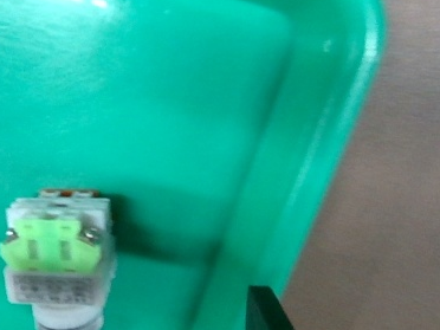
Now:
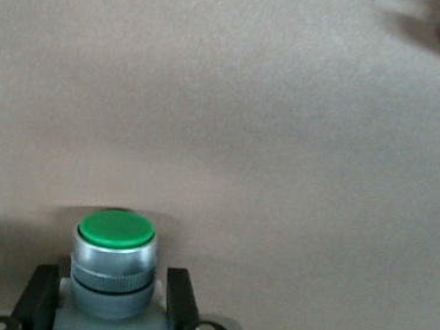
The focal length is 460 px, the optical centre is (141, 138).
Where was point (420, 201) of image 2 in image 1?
out of view
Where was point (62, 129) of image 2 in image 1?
out of view
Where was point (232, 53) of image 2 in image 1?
out of view
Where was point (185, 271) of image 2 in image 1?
on the gripper
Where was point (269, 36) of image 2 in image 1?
out of view
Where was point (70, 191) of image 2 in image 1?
out of view
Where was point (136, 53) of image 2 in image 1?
out of view
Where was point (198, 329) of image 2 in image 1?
on the gripper
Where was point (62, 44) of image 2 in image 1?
out of view
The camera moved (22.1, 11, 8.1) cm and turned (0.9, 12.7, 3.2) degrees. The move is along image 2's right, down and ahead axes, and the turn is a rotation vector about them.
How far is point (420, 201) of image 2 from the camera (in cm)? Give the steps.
Match in image 1: out of view, so can't triangulate
Estimated depth ~ 17.5 cm
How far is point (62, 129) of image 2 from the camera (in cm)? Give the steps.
Match in image 1: out of view, so can't triangulate
Estimated depth ~ 15.2 cm
